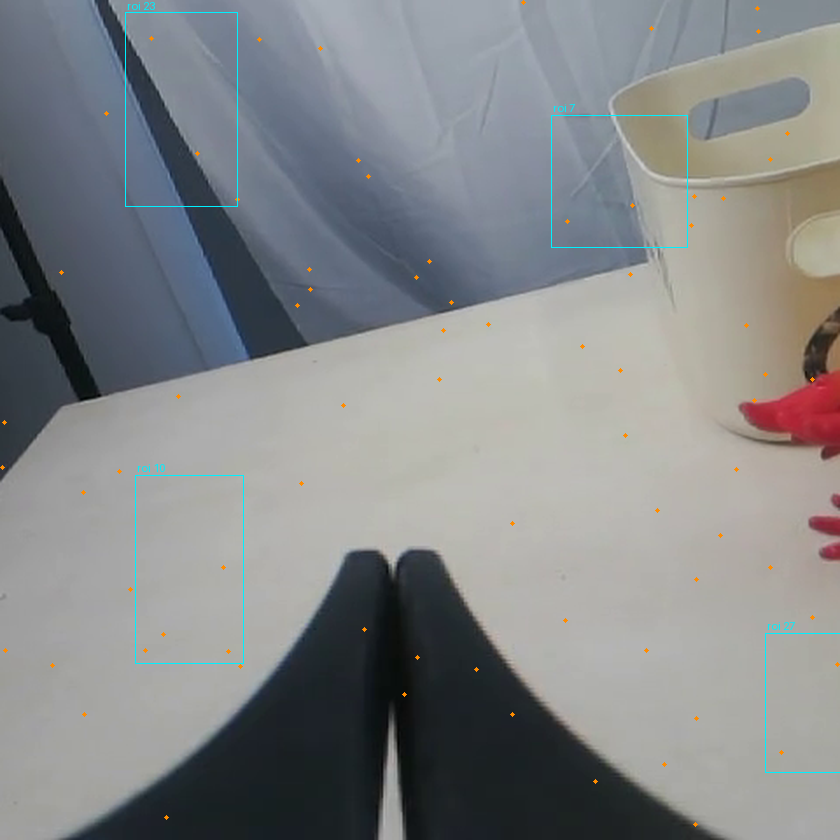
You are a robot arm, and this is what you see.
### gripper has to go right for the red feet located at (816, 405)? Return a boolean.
true

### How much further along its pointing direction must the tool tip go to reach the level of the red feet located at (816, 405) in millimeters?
202 millimeters

